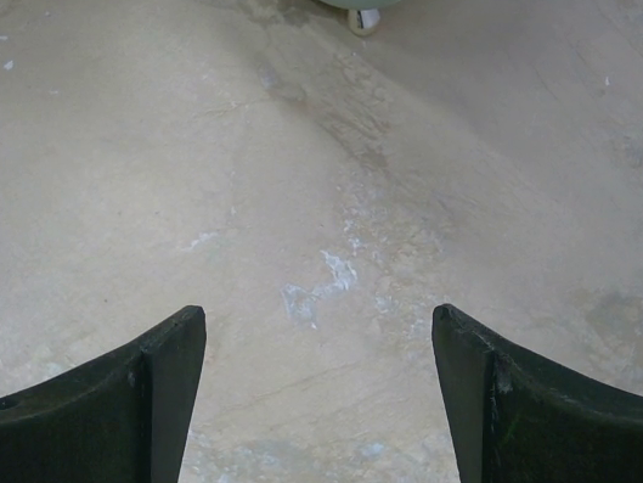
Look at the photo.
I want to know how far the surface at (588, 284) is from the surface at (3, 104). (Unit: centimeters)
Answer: 45.4 centimeters
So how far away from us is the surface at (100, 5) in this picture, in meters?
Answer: 0.363 meters
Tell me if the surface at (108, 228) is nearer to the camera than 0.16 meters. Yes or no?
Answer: No
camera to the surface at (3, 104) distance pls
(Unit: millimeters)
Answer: 340 millimeters
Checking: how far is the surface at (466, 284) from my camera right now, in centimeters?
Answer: 35.5 centimeters
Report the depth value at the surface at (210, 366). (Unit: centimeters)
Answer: 32.2 centimeters
